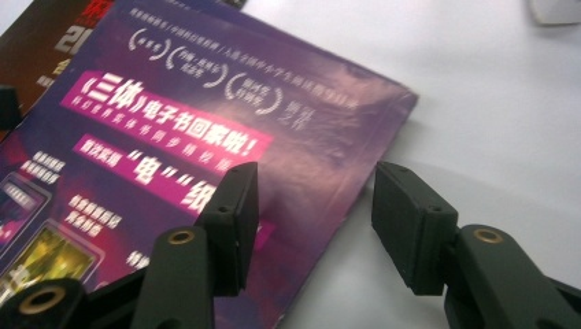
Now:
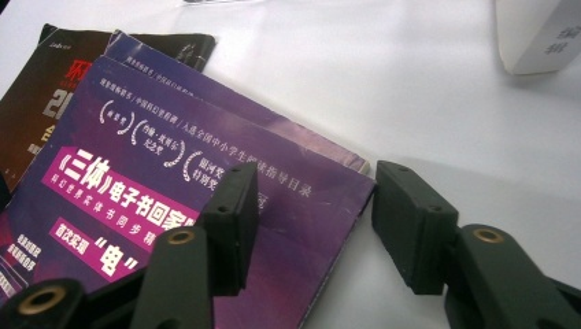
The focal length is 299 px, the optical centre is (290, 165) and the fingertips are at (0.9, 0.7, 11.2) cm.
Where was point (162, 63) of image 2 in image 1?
[200, 0]
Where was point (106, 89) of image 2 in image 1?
[137, 18]
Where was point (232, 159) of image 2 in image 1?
[277, 79]
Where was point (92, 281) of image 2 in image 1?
[123, 191]
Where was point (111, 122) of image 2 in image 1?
[143, 49]
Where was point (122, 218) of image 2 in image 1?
[159, 133]
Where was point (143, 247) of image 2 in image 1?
[182, 158]
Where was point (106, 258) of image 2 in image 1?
[141, 169]
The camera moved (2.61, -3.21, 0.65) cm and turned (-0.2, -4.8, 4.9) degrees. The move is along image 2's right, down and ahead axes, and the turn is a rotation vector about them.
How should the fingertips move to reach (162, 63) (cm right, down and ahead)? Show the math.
Same point in image 1: (200, 0)
Lens distortion: small
Corrected for the turn = (200, 0) rotated by (0.2, 4.8, -4.9) degrees = (213, 10)
Disparity in y = 10 - 63 = -53 px
Pixels from centre = 10 - 165 = -155 px
Depth = (focal length * move down - pixels from centre * move ahead) / disparity = (299 * (-3.21) - (-155) * 0.65) / (-53) = (-959.79 - (-100.75)) / (-53) = -859.04 / (-53) = 16.2 cm
Right of the camera = (x - centre x) * depth / focal length = (162 - 290) * 16.2 / 299 = -6.9 cm
Down from the camera = (y - centre y) * depth / focal length = (63 - 165) * 16.2 / 299 = -5.5 cm
From the fingertips = (right, down, depth) - fingertips = (-6.9, -5.5, 16.2) - (0.9, 0.7, 11.2) = (-7.8, -6.2, 5.0) cm
Would closing now pinch that exact spot? no
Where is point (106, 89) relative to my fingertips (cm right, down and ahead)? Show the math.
Same point in image 1: (137, 18)
Lens distortion: small
Corrected for the turn = (137, 18) rotated by (0.2, 4.8, -4.9) degrees = (156, 35)
Disparity in y = 35 - 89 = -54 px
Pixels from centre = 35 - 165 = -130 px
Depth = (focal length * move down - pixels from centre * move ahead) / disparity = (299 * (-3.21) - (-130) * 0.65) / (-54) = (-959.79 - (-84.5)) / (-54) = -875.29 / (-54) = 16.2 cm
Right of the camera = (x - centre x) * depth / focal length = (106 - 290) * 16.2 / 299 = -10.0 cm
Down from the camera = (y - centre y) * depth / focal length = (89 - 165) * 16.2 / 299 = -4.1 cm
From the fingertips = (right, down, depth) - fingertips = (-10.0, -4.1, 16.2) - (0.9, 0.7, 11.2) = (-10.9, -4.8, 5.0) cm
Would closing now pinch that exact spot? no
